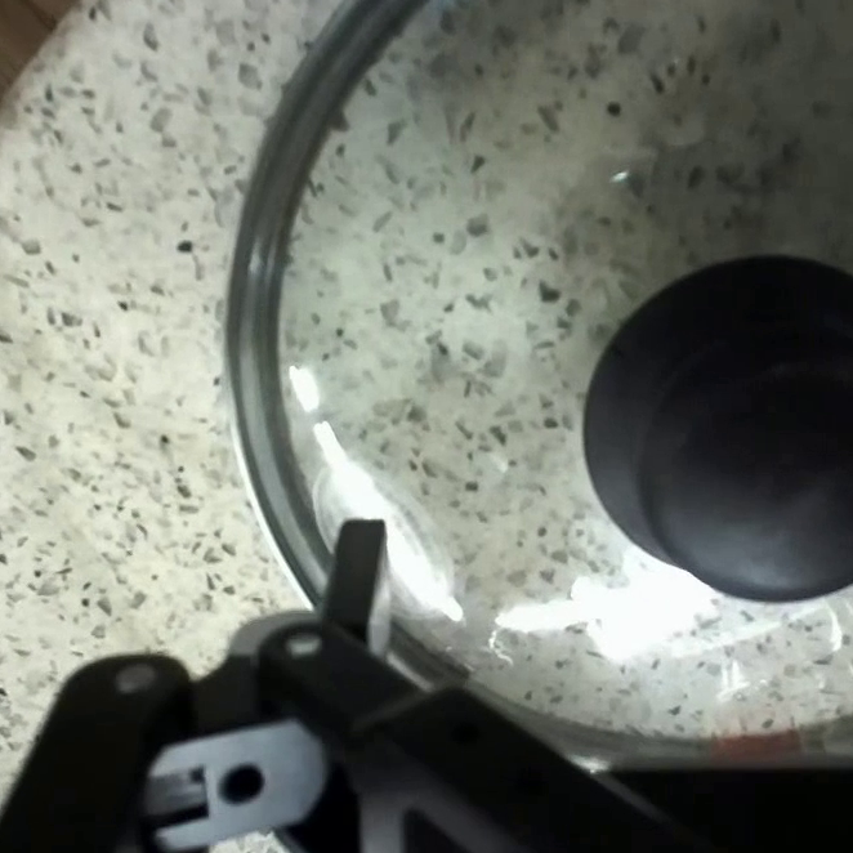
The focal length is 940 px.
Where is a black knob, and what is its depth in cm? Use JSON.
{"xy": [776, 440], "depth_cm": 13.1}
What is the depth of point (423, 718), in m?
0.094
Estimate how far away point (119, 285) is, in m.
0.191
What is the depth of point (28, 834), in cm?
8.4
